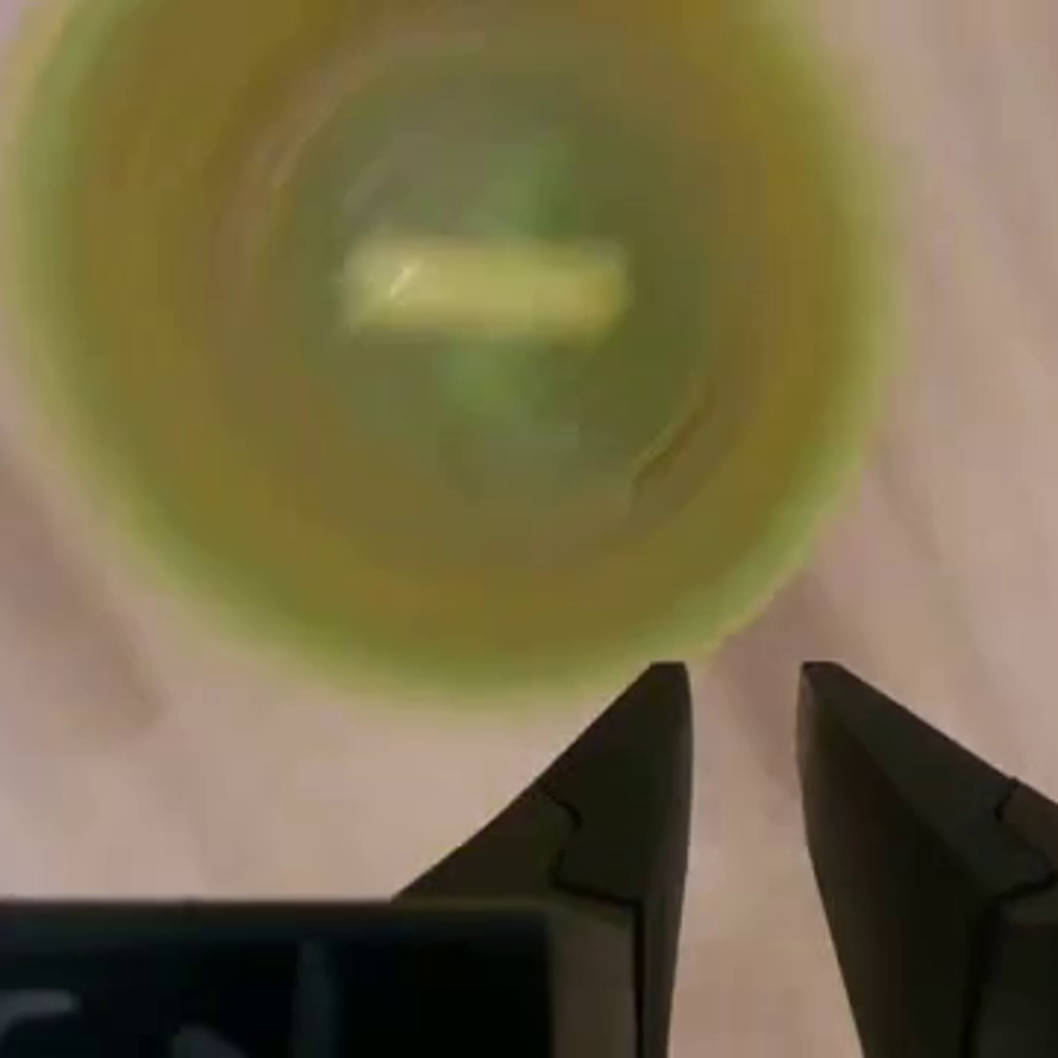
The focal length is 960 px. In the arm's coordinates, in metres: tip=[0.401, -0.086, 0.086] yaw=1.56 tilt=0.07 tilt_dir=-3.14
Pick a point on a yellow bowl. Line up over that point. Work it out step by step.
Yellow bowl: at (727, 439)
Where the gripper would land: (718, 502)
Error right in the picture ~ 0.002 m
Error up in the picture ~ 0.013 m
Picture right, in the arm's axes = (cos(yaw), sin(yaw)) = (cos(1.56), sin(1.56)) = (0.011, 1.000)
Picture up, in the arm's axes = (-sin(yaw), cos(yaw)) = (-1.000, 0.011)
Move = error right * picture right + error up * picture up = 0.002 * (0.011, 1.000) + 0.013 * (-1.000, 0.011) = (-0.013, 0.002) m
Target = tip + move = (0.401, -0.086) + (-0.013, 0.002) = (0.388, -0.084) m
Length of the move = sqrt((-0.013)**2 + 0.002**2) = 0.013 m
Lined up before moving (within 0.02 m)? 0.013 < 0.02, so yes
